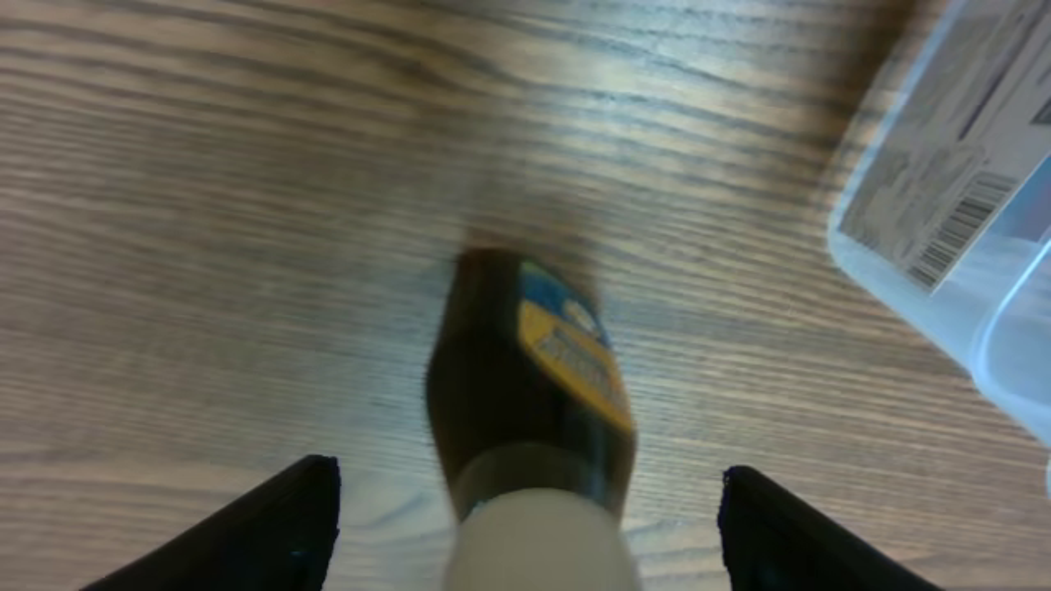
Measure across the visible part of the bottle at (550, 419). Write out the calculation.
Physical size ~ 4.1 cm
Edge pixels: (431, 421), (631, 418)
Size in the image = sqrt((631 - 431)**2 + (421 - 418)**2) = 200 px
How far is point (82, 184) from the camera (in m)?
0.150
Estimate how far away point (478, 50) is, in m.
0.138
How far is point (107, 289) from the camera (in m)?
0.164
